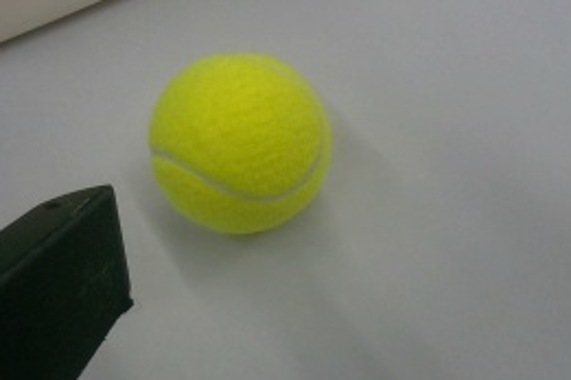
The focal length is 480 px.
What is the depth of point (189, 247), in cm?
19.5
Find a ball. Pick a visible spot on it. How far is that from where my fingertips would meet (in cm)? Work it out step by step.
Where the fingertips would meet: at (362, 237), depth ≈ 11.2 cm
Ball: at (239, 143), depth ≈ 15.2 cm
Forward = object depth − fingertip depth = 15.2 − 11.2 = 4.0 cm
Right of the fingertips ≈ -3.6 cm
Down from the fingertips ≈ -2.8 cm
Straight-line distance = √(forward² + right² + down²) = √(4.0² + (-3.6)² + (-2.8)²) = 6.1 cm
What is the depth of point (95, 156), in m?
0.215
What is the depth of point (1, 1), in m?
0.221
